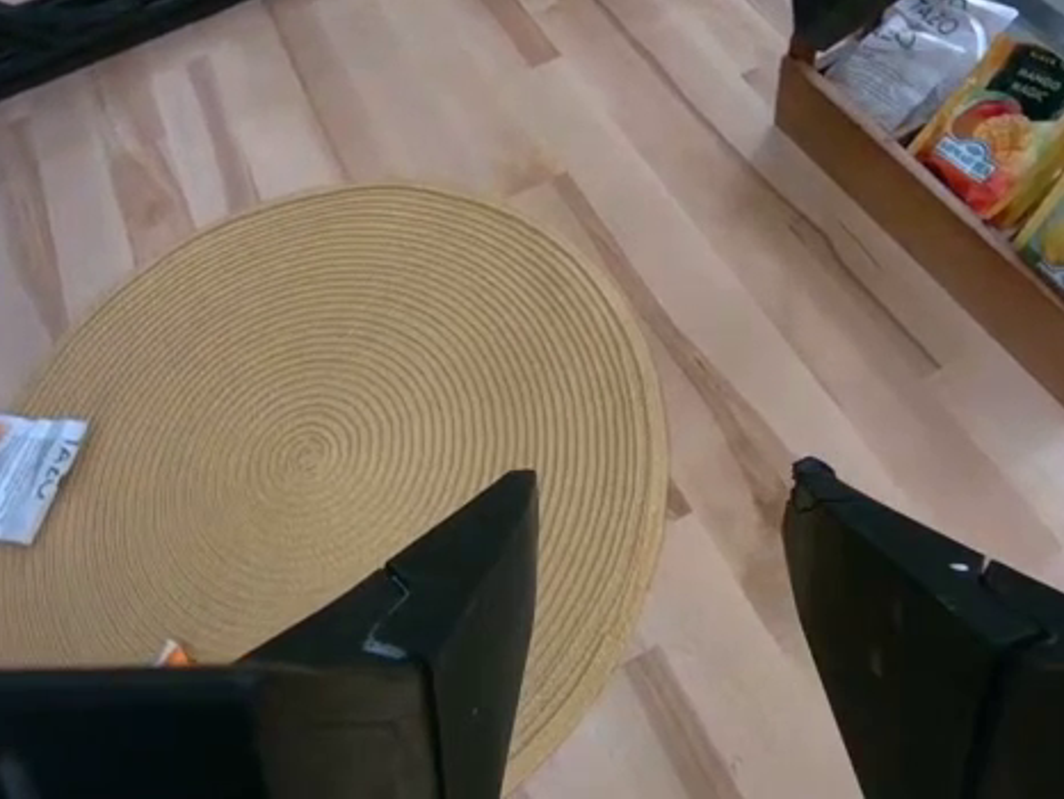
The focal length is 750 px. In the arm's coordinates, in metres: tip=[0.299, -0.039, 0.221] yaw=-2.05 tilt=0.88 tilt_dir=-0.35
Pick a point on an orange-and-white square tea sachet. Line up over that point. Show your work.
Orange-and-white square tea sachet: at (10, 459)
Spot straight below the gripper: (715, 693)
Offset right in the picture ~ -0.360 m
Offset up in the picture ~ 0.115 m
Picture right, in the arm's axes = (cos(yaw), sin(yaw)) = (cos(-2.05), sin(-2.05)) = (-0.461, -0.887)
Picture up, in the arm's axes = (-sin(yaw), cos(yaw)) = (0.887, -0.461)
Move = offset right * picture right + offset up * picture up = -0.360 * (-0.461, -0.887) + 0.115 * (0.887, -0.461) = (0.268, 0.266) m
Goal = tip + move = (0.299, -0.039) + (0.268, 0.266) = (0.567, 0.227) m
Distance to move = sqrt(0.268**2 + 0.266**2) = 0.378 m
Lined up to begin with (within 0.02 m)? 0.378 >= 0.02, so no
